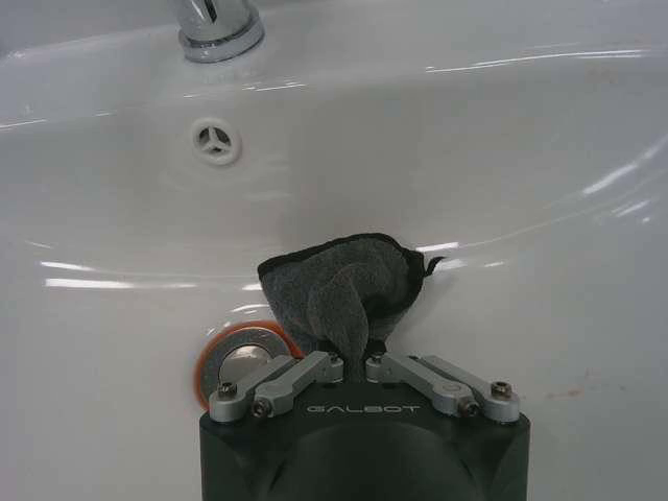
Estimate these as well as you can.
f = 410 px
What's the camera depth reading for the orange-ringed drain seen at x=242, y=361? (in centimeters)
24.9 centimeters

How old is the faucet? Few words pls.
Can't tell from the photo.

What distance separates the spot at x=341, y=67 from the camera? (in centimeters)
20.7 centimeters

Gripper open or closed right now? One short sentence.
The gripper is closed, pinching the cloth.

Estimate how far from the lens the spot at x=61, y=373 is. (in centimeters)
25.2 centimeters

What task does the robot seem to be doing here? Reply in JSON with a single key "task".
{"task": "wiping a sink with a cloth"}

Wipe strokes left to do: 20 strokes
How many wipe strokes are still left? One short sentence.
There are 20 strokes left.

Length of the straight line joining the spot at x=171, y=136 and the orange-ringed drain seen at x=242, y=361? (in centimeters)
13.7 centimeters

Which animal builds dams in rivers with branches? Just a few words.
The beaver.

